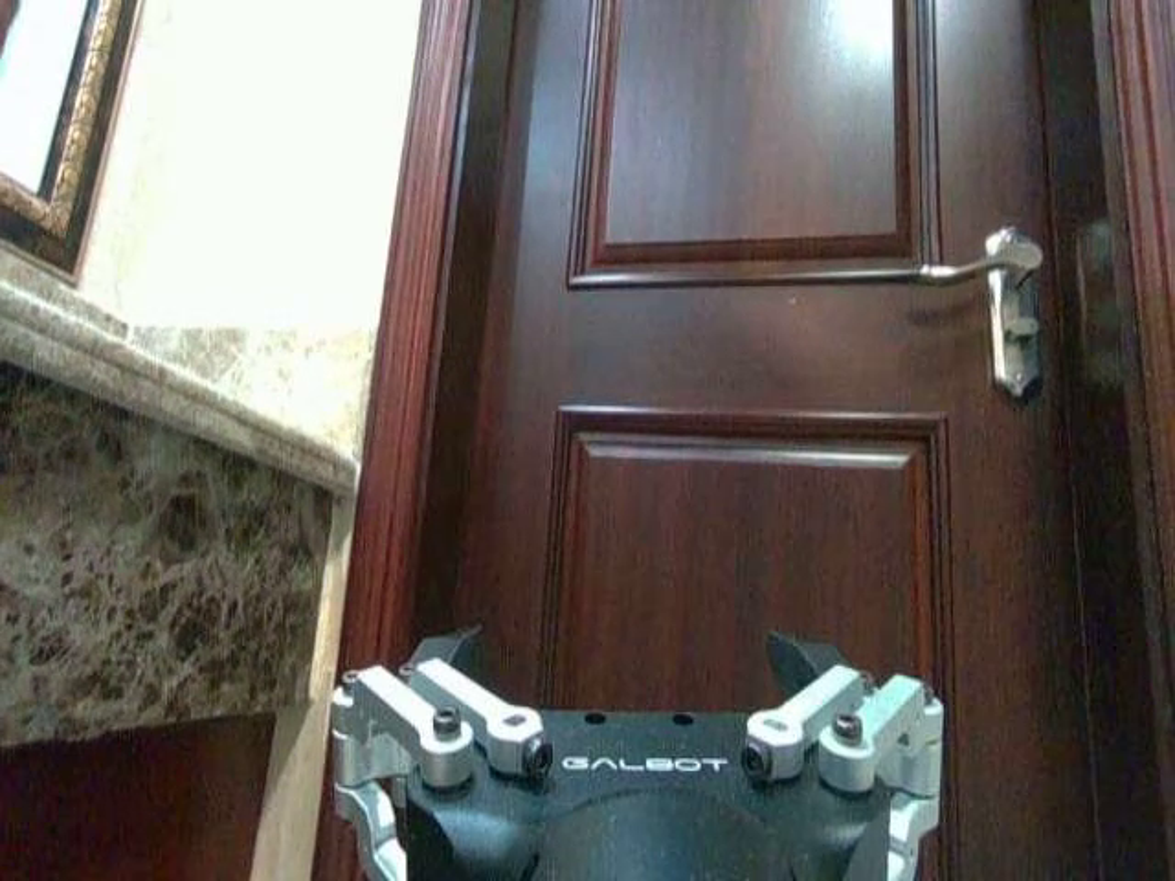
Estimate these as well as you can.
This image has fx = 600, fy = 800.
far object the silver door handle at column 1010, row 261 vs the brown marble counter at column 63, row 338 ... The silver door handle.
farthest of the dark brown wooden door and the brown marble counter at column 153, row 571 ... The dark brown wooden door.
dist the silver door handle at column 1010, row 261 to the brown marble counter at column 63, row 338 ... 0.805 m.
